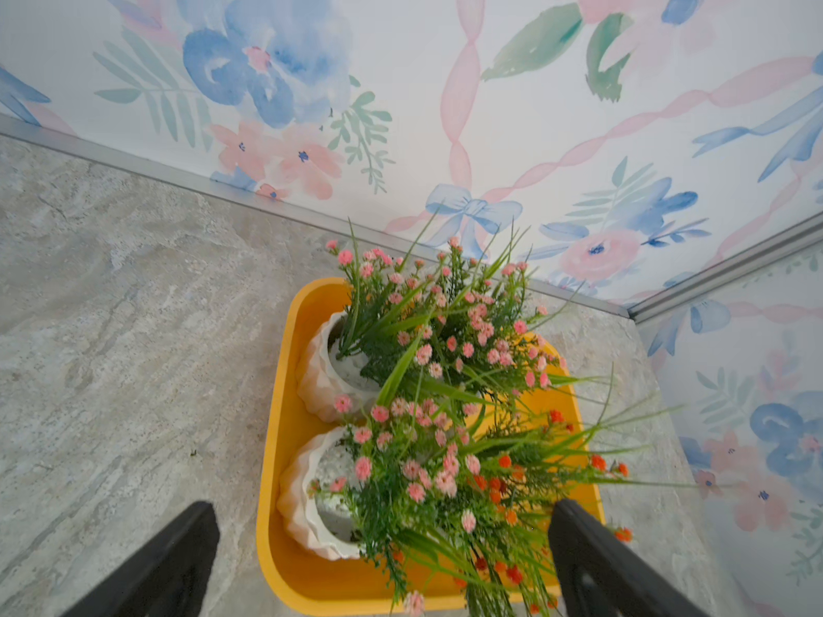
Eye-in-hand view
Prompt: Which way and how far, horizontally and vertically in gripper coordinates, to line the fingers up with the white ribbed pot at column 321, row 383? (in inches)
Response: left 2.1 inches, down 3.6 inches

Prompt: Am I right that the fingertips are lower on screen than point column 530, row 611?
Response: no

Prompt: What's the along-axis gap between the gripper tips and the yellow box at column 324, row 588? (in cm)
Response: 7.4 centimetres

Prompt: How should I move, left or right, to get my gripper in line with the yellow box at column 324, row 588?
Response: left

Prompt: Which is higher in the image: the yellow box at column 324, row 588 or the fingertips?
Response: the fingertips

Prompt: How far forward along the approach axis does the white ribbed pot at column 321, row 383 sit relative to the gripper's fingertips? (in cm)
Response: 17.7 centimetres

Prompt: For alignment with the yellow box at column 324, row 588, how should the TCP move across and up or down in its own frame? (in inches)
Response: left 1.6 inches, down 7.0 inches

